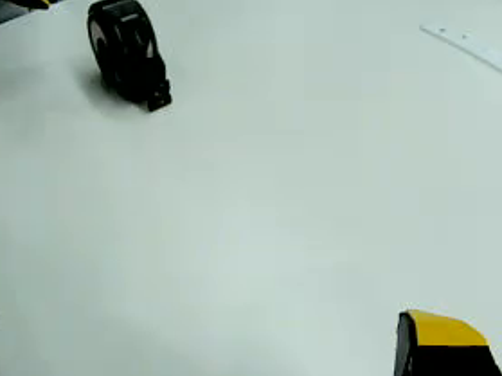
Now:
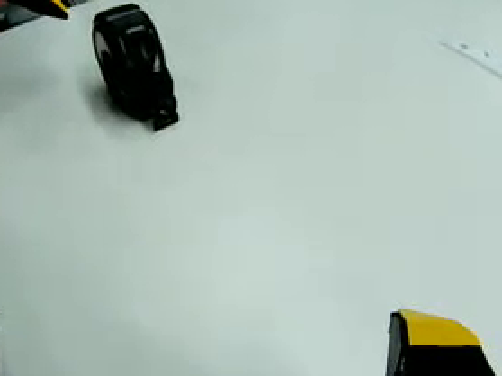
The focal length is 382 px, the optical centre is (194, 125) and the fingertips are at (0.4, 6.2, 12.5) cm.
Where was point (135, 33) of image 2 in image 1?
[130, 21]
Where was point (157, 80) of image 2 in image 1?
[151, 65]
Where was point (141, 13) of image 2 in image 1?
[134, 2]
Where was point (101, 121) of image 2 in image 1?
[96, 107]
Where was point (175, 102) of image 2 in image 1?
[168, 85]
